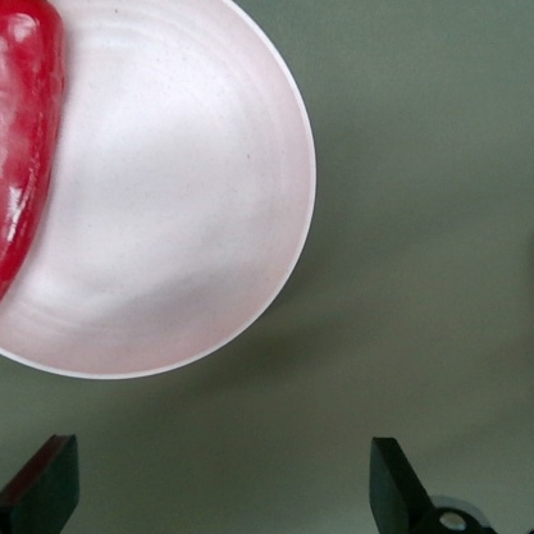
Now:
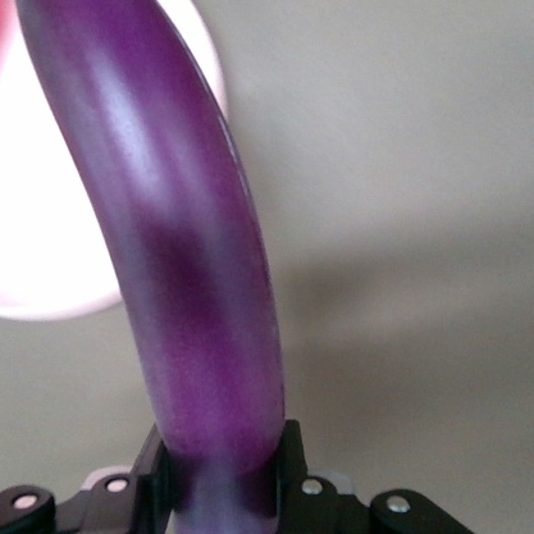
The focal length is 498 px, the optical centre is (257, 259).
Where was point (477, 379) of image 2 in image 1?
[513, 341]
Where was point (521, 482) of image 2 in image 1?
out of view
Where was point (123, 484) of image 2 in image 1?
on the gripper
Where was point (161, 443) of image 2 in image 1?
on the gripper
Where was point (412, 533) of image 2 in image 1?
on the gripper
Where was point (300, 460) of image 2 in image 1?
on the gripper
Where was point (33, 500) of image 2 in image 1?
on the gripper
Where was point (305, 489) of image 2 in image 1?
on the gripper
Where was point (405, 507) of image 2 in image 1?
on the gripper
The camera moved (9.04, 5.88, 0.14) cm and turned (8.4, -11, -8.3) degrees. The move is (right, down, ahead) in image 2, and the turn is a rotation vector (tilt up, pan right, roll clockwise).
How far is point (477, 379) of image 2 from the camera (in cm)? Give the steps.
Match in image 1: (513, 341)
Lens distortion: small
Without the rotation = (513, 341) rotated by (-8.4, 11, 8.3) degrees = (641, 486)
Shift in x = 641 - 477 = 164 px
Pixels from centre = 641 - 257 = 384 px
Depth = (focal length * move right - pixels from centre * move ahead) / shift = (498 * 9.04 - 384 * 0.14) / 164 = (4501.92 - 53.76) / 164 = 4448.16 / 164 = 27.1 cm
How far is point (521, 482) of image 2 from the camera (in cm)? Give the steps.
Match in image 1: out of view, so can't triangulate
Estimated depth ≈ 27.3 cm
